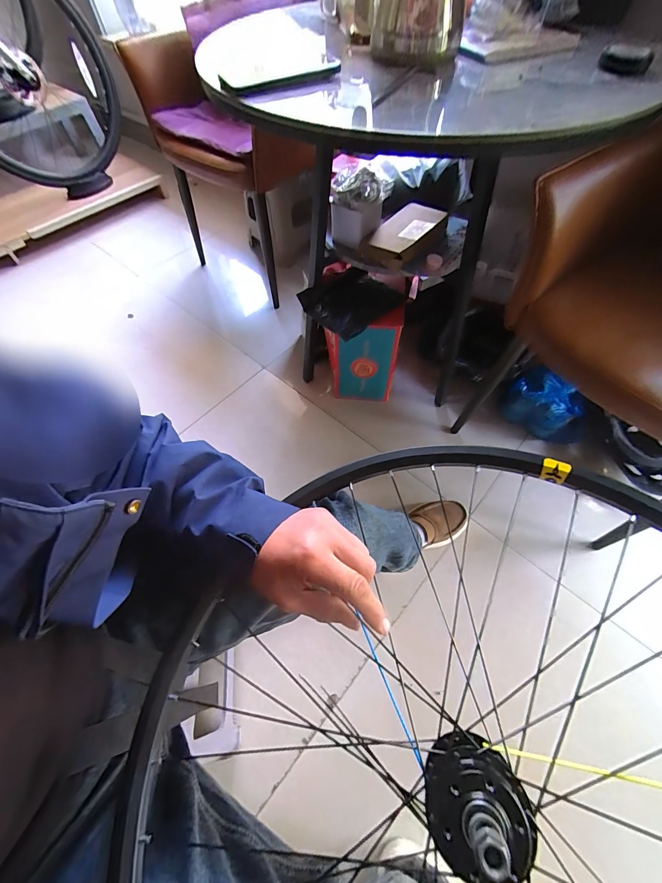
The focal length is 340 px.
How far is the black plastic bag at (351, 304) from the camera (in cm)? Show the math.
Endpoints: (297, 294), (405, 300)
Actual size ≈ 26.2 cm
Size in pixels = √((405 - 297)² + (300 - 294)²) = 108 px
Depth = focal length × actual size / size in pixels = 340 × 26.2 / 108 = 82.5 cm
